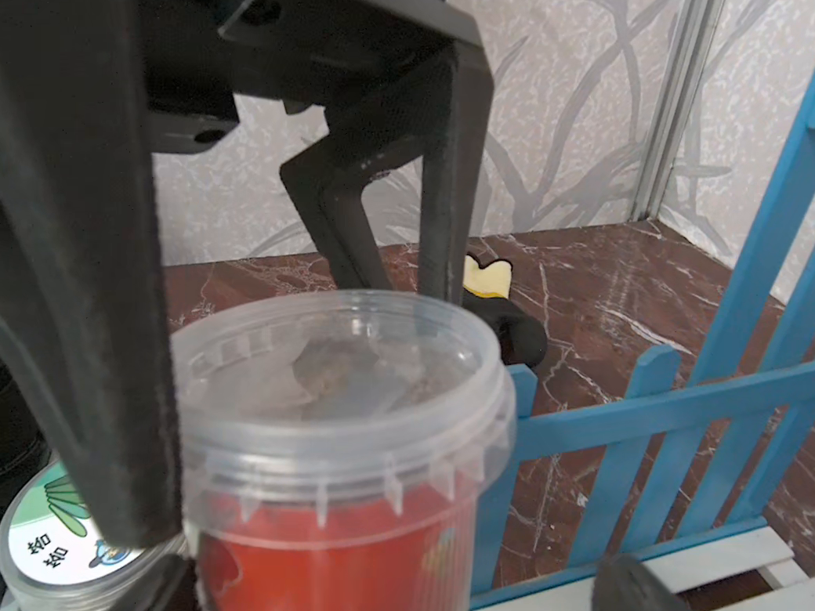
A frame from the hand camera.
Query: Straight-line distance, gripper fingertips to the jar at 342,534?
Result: 2.7 centimeters.
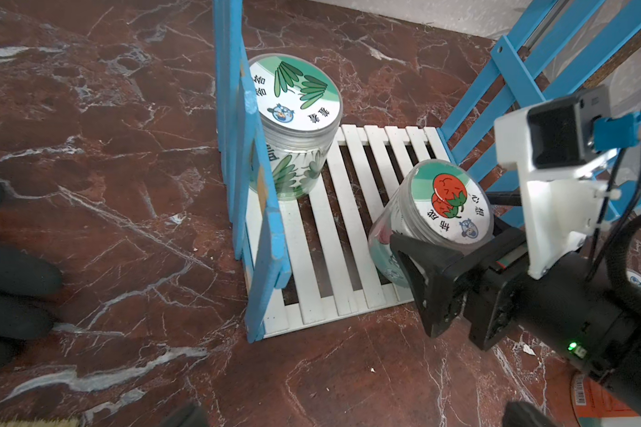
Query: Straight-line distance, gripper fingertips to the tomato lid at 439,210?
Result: 18.1 centimeters.
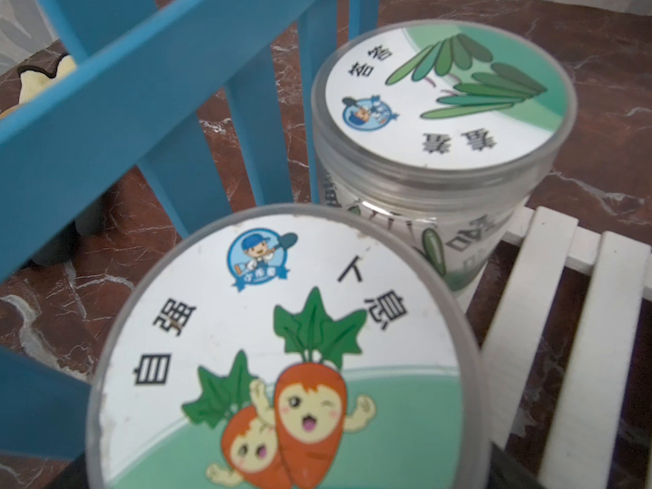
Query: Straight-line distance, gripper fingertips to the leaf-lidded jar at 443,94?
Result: 11.1 centimeters.
